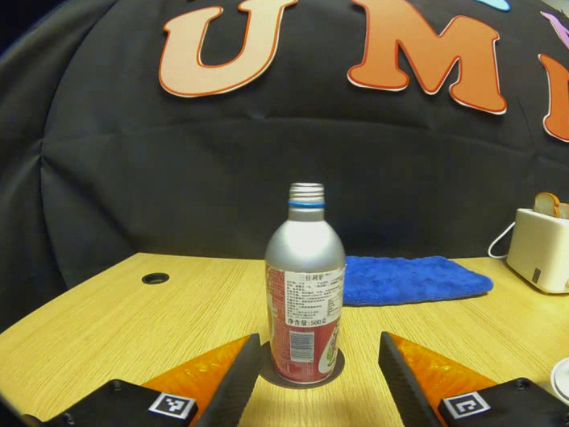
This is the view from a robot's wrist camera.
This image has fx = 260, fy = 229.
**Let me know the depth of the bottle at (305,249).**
Around 18.8 centimeters.

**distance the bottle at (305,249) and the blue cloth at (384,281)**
That's roughly 30.1 centimeters.

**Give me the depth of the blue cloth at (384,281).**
About 44.5 centimeters from the camera.

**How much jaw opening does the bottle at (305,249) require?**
That'd be about 6.1 centimeters.

